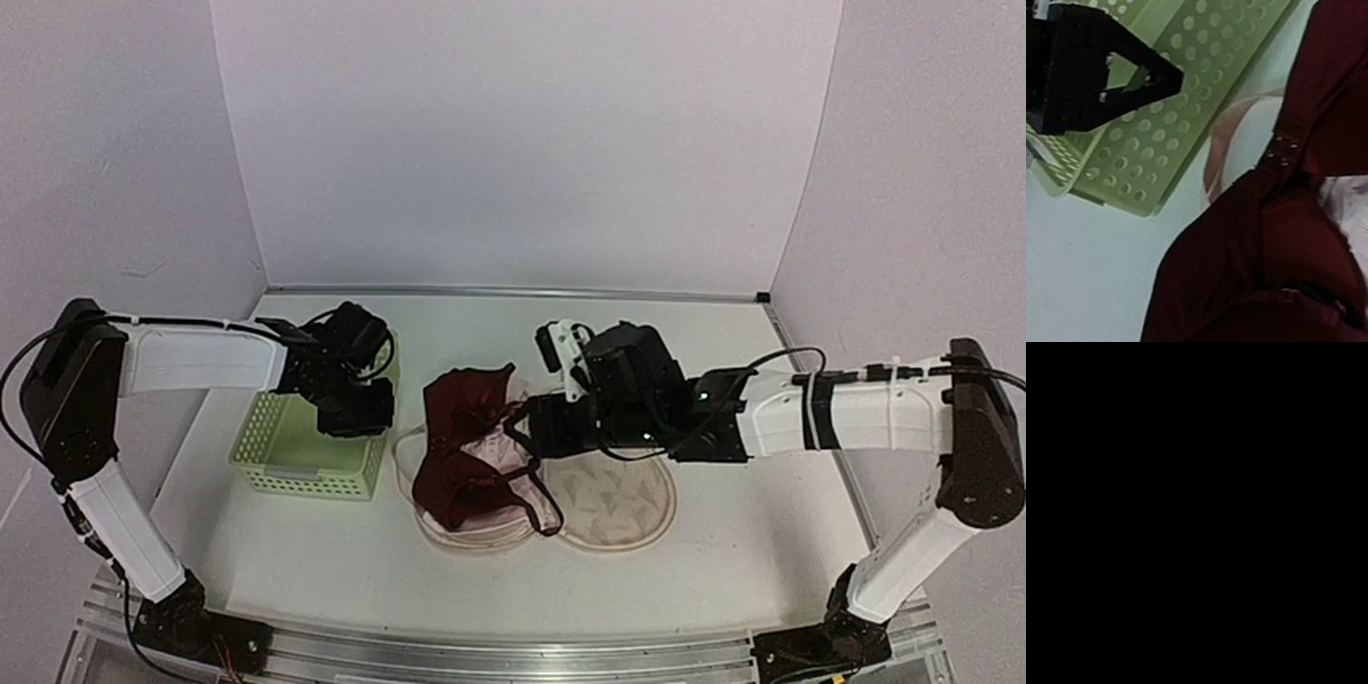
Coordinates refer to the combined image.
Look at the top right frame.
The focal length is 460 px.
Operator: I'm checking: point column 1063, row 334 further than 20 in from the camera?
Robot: No
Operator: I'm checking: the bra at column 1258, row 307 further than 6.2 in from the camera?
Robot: Yes
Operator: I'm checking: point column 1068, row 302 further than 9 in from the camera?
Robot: Yes
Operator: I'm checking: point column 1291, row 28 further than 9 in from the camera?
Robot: Yes
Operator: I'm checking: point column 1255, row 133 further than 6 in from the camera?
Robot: Yes
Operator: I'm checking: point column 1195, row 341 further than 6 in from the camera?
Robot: Yes
